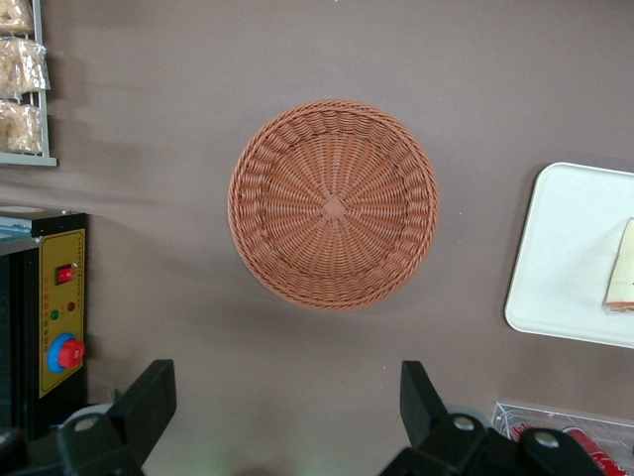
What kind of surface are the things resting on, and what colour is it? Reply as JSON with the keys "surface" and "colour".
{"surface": "smooth flat tabletop or counter", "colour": "greyish brown"}

Does the gap between the lens and the point at (253, 177) exceed 380 millimeters?
Yes

Between the tray at pixel (565, 258) and the point at (462, 136), how far is it? Roughly is fine.
248 millimeters

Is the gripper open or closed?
Open

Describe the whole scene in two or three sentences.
A round, brown woven basket sits empty in the middle of a smooth greyish-brown surface, with a pale rectangular tray holding a wrapped food item at the right edge. On the left are a rack of wrapped food and a black machine with a yellow panel and a red knob. Black gripper fingers reach in from the bottom, and a clear container with red cans is at the lower right.

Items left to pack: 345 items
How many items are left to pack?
345 items

